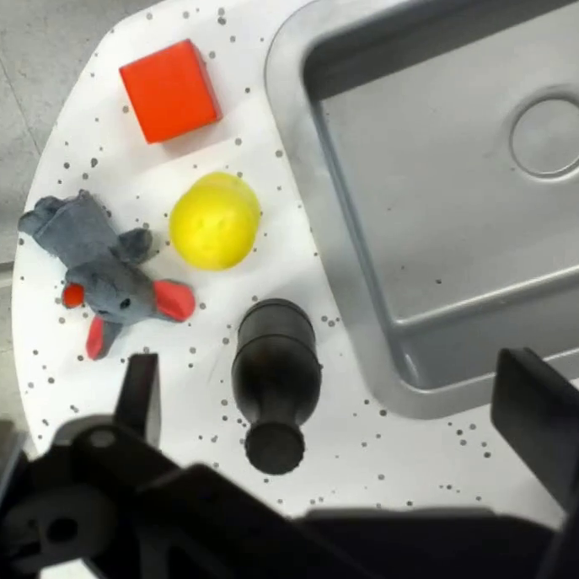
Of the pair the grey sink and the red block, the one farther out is the grey sink.
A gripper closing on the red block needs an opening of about 0.03 m.
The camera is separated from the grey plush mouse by 0.24 m.
